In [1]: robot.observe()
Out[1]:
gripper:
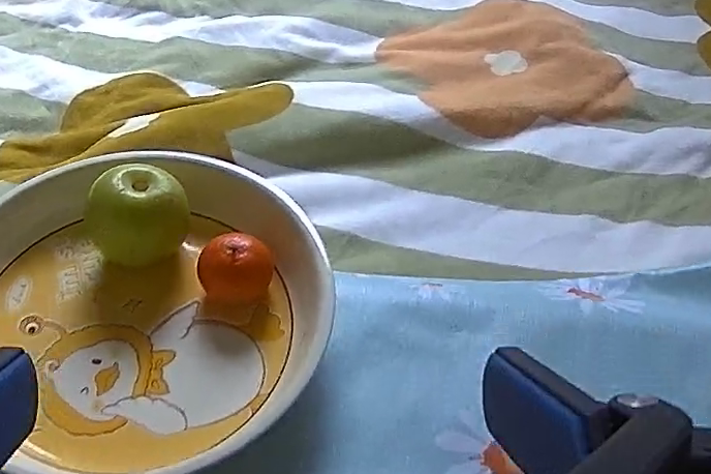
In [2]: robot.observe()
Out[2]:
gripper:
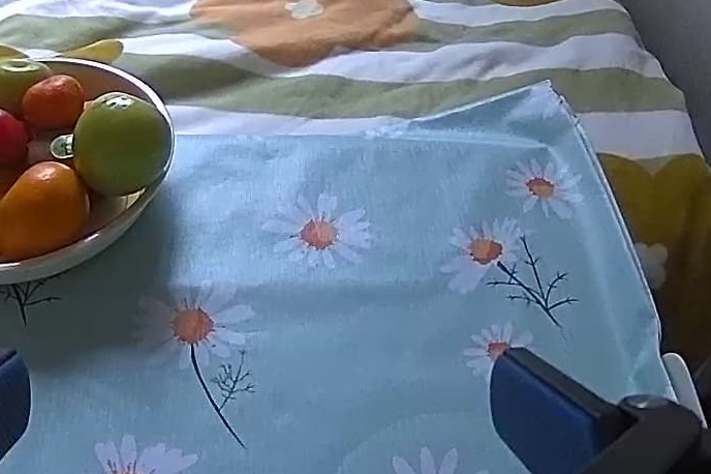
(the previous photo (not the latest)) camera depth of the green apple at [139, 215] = 0.374 meters.
